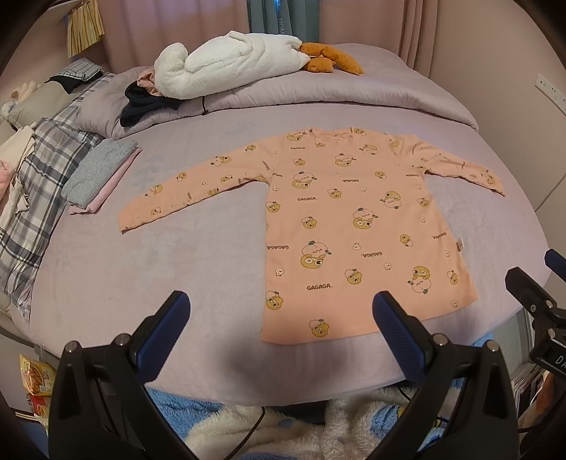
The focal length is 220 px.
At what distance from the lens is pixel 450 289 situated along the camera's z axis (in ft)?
0.881

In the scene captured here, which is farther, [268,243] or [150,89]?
[150,89]

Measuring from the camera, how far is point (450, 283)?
10.80 inches

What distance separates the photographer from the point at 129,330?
25.7cm

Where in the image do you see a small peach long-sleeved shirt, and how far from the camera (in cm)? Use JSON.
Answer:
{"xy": [353, 226], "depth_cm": 34.2}

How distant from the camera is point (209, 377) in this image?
0.229 meters

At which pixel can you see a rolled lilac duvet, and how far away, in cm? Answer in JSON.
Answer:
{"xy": [318, 88], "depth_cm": 55.0}

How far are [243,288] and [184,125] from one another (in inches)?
22.38

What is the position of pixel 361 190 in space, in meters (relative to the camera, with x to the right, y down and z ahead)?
(0.144, -0.079, 0.385)

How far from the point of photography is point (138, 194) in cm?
42.1

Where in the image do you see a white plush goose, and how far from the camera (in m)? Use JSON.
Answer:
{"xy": [226, 61], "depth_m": 0.465}

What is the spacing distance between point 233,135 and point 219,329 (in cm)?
45.7

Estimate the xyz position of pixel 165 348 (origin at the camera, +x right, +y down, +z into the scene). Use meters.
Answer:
(-0.052, 0.051, 0.076)

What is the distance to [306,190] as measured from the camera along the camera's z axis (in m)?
0.389

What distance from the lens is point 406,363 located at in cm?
6.7

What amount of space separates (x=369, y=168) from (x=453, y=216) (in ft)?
0.688

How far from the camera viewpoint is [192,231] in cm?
35.5

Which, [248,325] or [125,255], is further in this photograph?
[125,255]

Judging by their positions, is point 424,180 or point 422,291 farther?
point 424,180

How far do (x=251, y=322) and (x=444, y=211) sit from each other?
16.30 inches

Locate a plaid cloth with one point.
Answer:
[39, 191]
